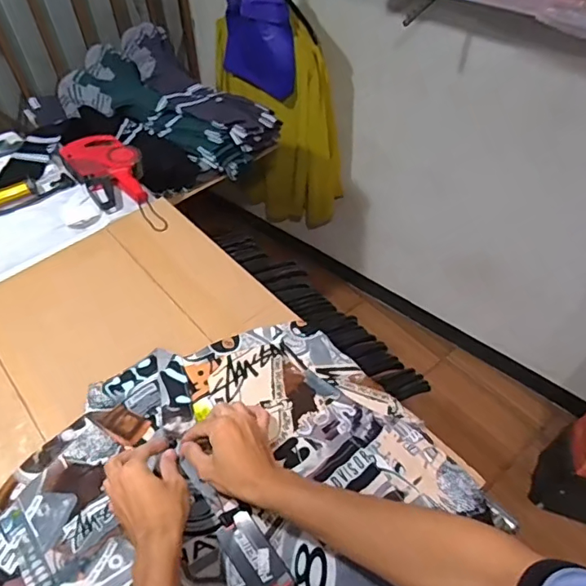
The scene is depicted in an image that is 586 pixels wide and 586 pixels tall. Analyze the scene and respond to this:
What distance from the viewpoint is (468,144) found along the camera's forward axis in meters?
1.505

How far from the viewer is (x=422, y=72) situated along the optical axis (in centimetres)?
145.9

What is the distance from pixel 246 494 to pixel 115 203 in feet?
2.109

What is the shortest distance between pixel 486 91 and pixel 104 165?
1.032 metres

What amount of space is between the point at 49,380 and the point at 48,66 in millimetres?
1689

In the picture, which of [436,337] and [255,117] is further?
[436,337]

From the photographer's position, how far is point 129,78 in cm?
130.0

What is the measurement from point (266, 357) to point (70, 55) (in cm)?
177.1

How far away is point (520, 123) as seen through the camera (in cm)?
138.4

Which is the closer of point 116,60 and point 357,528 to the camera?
point 357,528

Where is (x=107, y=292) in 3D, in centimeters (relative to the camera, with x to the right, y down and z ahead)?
(-30.4, -0.1, 81.9)

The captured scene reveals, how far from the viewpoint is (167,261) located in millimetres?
850

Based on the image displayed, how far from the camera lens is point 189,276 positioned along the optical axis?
2.710 feet

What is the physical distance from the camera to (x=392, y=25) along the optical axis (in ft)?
4.819

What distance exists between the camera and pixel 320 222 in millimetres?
1953

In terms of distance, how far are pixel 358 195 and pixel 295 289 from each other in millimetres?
769

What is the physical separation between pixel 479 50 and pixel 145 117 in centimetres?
88.3

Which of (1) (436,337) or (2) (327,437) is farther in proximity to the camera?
(1) (436,337)

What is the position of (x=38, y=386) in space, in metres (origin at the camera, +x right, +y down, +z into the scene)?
(-0.359, 0.132, 0.706)

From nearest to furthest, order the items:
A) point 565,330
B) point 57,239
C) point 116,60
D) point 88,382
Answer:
point 88,382 < point 57,239 < point 116,60 < point 565,330

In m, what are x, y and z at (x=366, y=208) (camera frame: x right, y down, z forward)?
(0.273, -0.312, 1.847)

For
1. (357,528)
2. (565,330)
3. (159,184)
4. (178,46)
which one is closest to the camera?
(357,528)

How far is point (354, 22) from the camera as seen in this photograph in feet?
5.068
